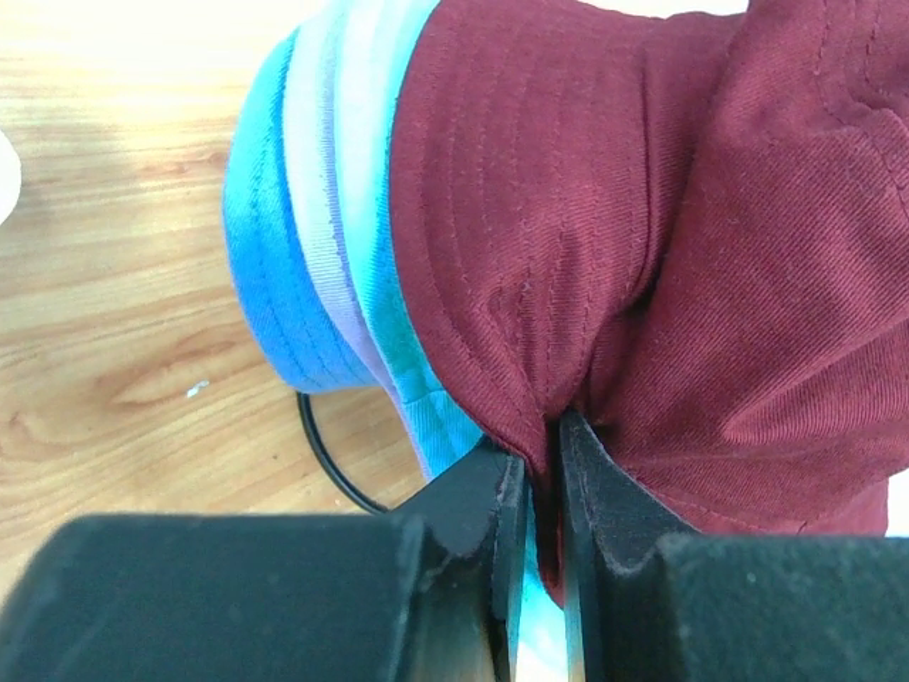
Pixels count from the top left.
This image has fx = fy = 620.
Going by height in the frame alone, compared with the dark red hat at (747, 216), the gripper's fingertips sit lower.
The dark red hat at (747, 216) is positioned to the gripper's right.
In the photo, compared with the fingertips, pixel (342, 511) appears lower.
